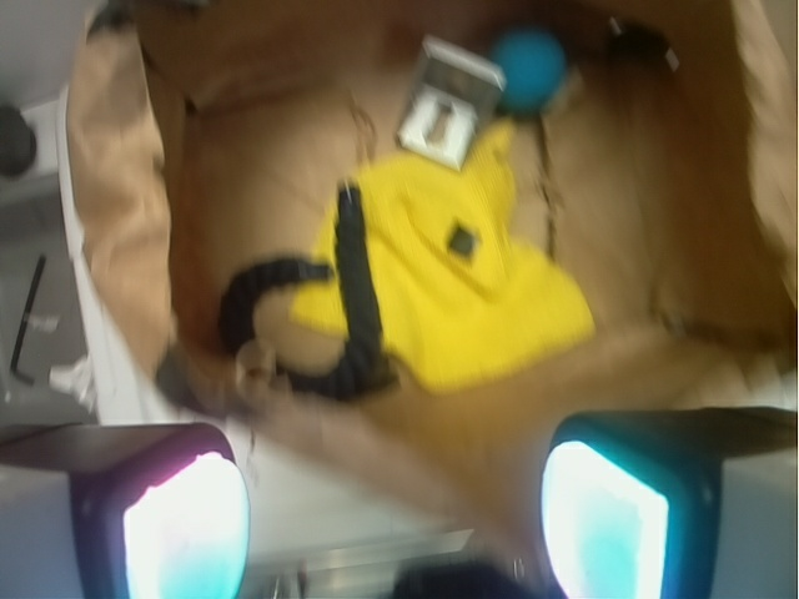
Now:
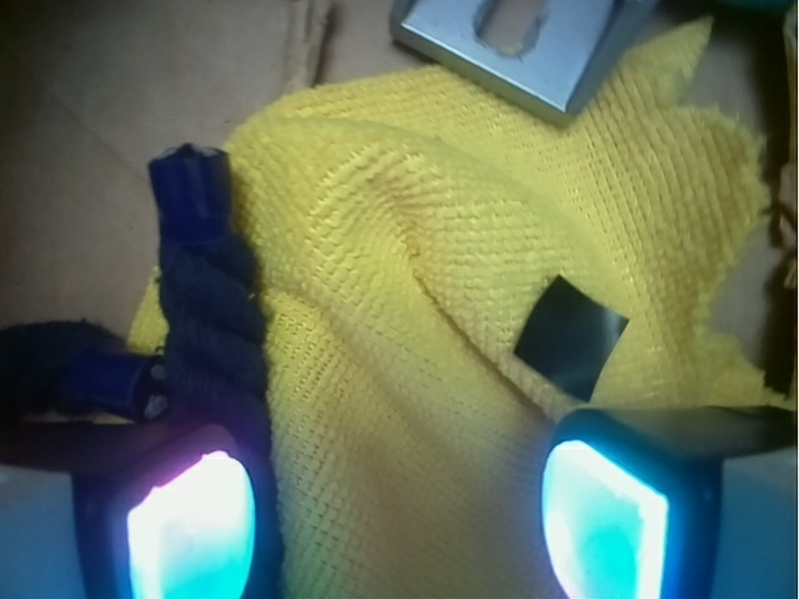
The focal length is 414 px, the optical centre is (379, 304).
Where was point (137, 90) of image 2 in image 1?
[301, 166]
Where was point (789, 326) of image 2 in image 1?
[552, 236]
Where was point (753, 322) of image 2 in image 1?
[536, 236]
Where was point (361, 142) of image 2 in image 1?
[391, 184]
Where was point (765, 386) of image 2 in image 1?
[544, 259]
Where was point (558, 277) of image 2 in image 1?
[457, 223]
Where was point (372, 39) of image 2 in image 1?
[389, 144]
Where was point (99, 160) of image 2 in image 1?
[288, 193]
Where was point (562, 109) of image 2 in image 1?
[457, 167]
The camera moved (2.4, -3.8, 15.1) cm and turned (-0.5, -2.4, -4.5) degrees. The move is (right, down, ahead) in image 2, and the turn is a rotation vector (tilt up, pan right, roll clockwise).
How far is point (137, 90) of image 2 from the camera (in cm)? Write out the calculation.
In image 1: (301, 166)
Lens distortion: too large to triangulate
Estimated depth ≈ 8.6 cm
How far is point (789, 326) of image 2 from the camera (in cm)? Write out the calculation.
In image 1: (552, 236)
Lens distortion: too large to triangulate
Estimated depth ≈ 7.9 cm
